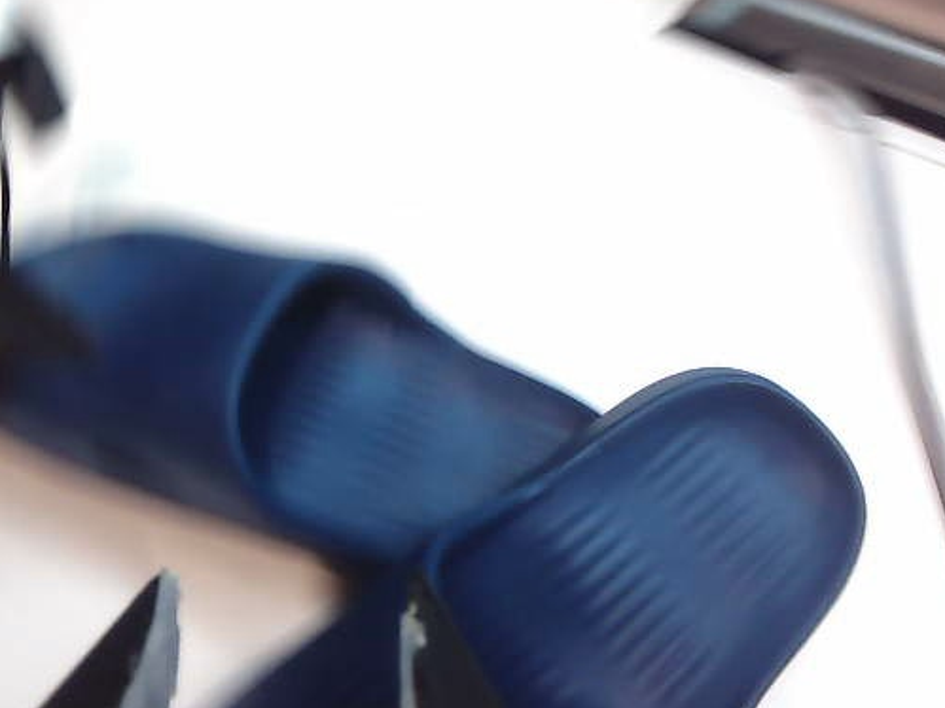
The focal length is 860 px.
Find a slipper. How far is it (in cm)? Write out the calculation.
Pixel: (271, 392)
Endpoints: (226, 515), (315, 262)
Size in the image = sqrt((315 - 226)^2 + (515 - 262)^2) = 268 px
Actual size ≈ 9.9 cm
Depth = focal length * actual size / size in the image = 860 * 9.9 / 268 = 31.8 cm
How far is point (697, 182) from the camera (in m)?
0.412
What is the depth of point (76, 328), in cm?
32.3
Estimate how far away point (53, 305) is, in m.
0.315
